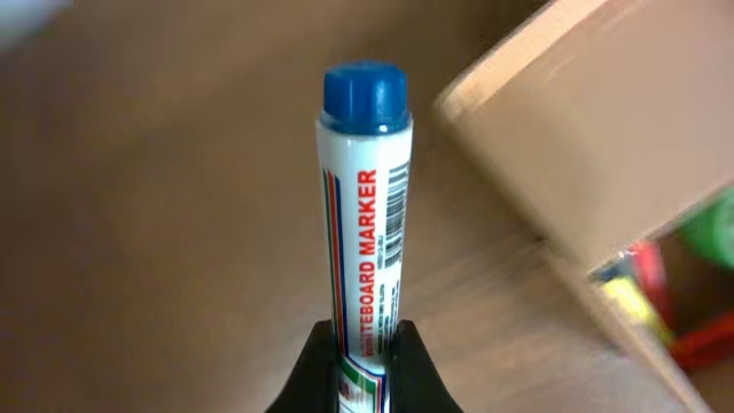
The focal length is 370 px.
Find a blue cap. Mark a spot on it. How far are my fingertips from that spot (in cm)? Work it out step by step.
Where the fingertips would meet: pixel (364, 339), depth: about 9.5 cm
Blue cap: pixel (365, 85), depth: about 5.6 cm
Ahead = object depth - fingertip depth = 5.6 - 9.5 = -3.9 cm
Right of the fingertips: about 0.1 cm
Down from the fingertips: about -5.2 cm
Straight-line distance = sqrt(ahead^2 + right^2 + down^2) = sqrt((-3.9)^2 + 0.1^2 + (-5.2)^2) = 6.5 cm
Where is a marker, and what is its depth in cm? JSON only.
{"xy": [365, 122], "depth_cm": 5.8}
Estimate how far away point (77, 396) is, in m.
0.400
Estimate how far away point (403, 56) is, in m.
0.313
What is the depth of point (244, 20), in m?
0.325
